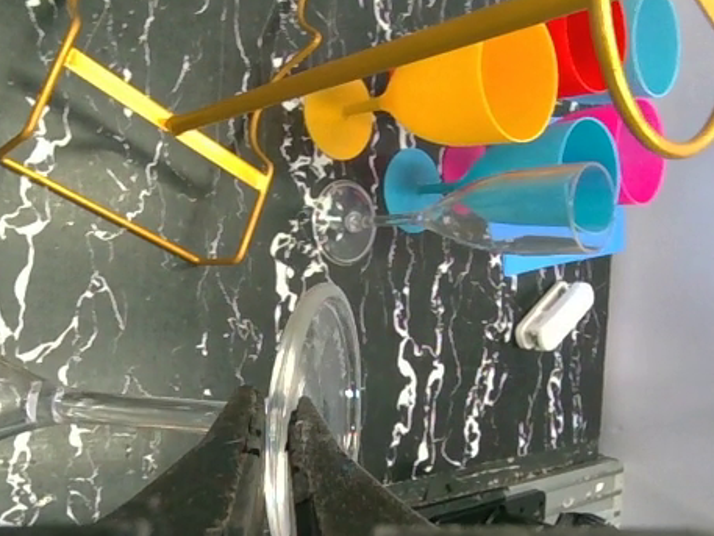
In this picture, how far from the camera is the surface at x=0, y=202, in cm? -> About 37.0 centimeters
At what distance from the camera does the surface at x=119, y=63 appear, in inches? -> About 16.6 inches
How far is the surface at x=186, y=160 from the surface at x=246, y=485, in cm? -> About 39.6 centimeters
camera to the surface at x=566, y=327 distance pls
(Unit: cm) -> About 74.4 centimeters
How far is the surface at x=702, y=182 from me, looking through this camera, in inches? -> About 34.2 inches
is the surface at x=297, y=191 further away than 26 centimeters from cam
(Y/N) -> Y
